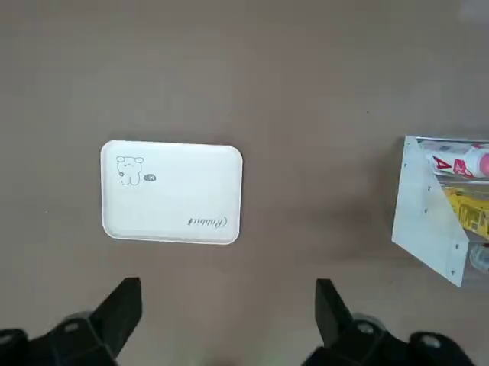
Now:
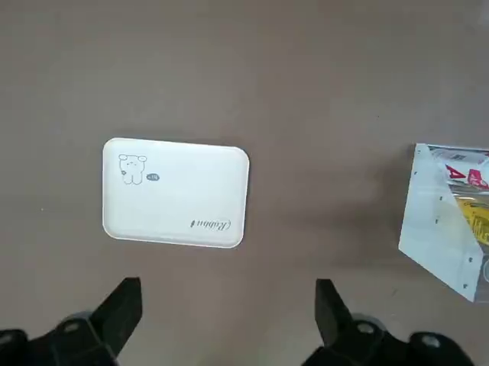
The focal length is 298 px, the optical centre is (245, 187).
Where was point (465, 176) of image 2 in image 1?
[451, 166]
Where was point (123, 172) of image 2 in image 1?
[121, 174]
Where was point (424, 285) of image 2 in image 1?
[418, 275]
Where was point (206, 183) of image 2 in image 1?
[202, 182]
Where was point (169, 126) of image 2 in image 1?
[164, 127]
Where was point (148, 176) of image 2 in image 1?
[145, 177]
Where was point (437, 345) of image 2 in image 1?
on the gripper
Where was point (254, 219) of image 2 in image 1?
[249, 215]
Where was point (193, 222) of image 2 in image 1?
[190, 220]
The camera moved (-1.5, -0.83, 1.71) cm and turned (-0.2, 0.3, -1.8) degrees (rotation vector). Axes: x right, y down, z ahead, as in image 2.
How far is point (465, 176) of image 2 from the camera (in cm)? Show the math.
Same point in image 1: (451, 166)
Lens distortion: small
With the camera's turn undone = (451, 166) rotated by (0.2, -0.3, 1.8) degrees = (449, 171)
Shift in x = 449 - 465 = -16 px
Pixels from centre = 449 - 245 = 204 px
Depth = (focal length * move right - pixels from centre * move ahead) / shift = (298 * (-1.5) - 204 * 1.71) / (-16) = (-447 - 348.84) / (-16) = -795.84 / (-16) = 49.7 cm
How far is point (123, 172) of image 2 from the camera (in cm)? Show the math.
Same point in image 1: (121, 174)
Lens distortion: small
With the camera's turn undone = (121, 174) rotated by (0.2, -0.3, 1.8) degrees = (120, 169)
Shift in x = 120 - 123 = -3 px, too small to triangulate
Estimated depth ≈ 63.4 cm
